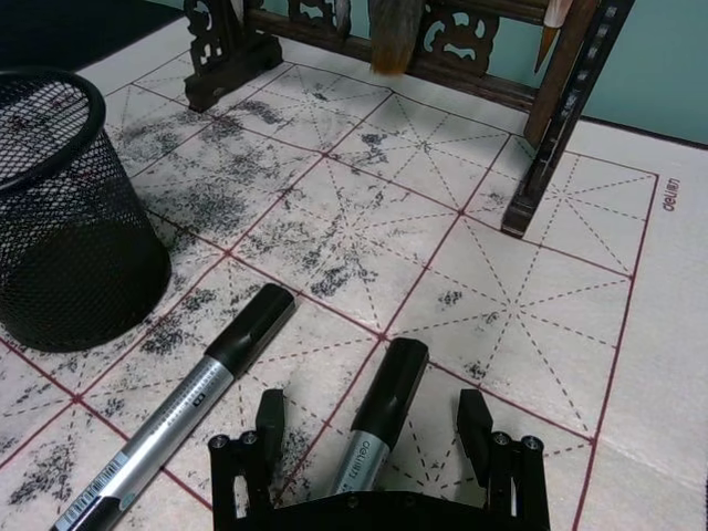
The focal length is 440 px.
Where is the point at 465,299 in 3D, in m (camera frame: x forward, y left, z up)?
(0.227, -0.060, -0.017)

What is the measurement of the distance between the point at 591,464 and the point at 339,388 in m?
0.108

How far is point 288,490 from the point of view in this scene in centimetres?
17.1

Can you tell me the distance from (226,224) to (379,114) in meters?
0.152

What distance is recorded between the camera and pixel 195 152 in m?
0.307

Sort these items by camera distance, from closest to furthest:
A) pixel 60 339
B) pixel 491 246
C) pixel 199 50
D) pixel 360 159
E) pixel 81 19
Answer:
pixel 60 339, pixel 491 246, pixel 360 159, pixel 199 50, pixel 81 19

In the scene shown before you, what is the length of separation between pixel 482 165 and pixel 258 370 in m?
0.201

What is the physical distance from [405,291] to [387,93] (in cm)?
19.6

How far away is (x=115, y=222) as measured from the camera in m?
0.188

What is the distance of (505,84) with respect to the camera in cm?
25.1

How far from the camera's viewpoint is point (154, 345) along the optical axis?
8.31 inches

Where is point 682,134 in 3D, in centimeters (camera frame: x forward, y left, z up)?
(31.4, -24.1, 9.6)

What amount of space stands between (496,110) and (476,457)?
28.3 cm

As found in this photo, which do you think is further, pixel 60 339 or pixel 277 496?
pixel 60 339

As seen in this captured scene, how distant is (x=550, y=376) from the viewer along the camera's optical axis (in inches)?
7.83

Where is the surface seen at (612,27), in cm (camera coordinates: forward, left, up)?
(19.8, -12.0, 11.0)

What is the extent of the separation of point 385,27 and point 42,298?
212mm

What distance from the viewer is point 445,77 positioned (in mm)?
262

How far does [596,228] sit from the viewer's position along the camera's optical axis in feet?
0.847

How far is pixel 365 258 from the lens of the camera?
0.245 m

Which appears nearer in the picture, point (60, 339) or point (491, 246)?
point (60, 339)

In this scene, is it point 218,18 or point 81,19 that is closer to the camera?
point 218,18

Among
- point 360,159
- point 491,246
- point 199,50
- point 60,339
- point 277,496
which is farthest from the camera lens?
point 199,50
